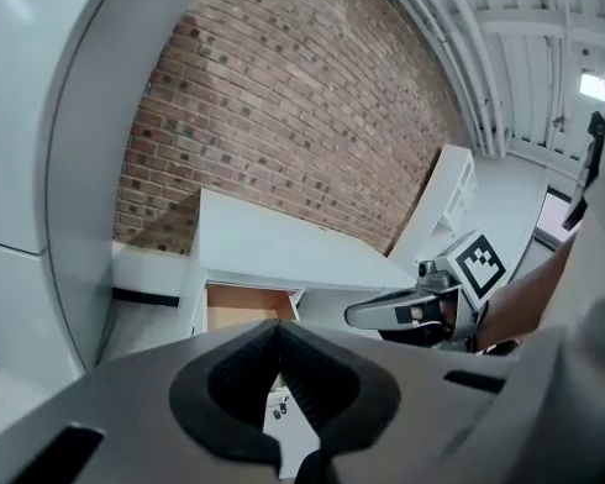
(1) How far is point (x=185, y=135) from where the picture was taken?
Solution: approximately 630 millimetres
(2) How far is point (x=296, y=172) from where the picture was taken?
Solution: approximately 985 millimetres
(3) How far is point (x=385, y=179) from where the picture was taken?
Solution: approximately 1363 millimetres
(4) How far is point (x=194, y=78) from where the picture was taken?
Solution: approximately 524 millimetres
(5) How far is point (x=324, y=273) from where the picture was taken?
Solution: approximately 595 millimetres
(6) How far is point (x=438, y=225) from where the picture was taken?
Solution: approximately 2065 millimetres
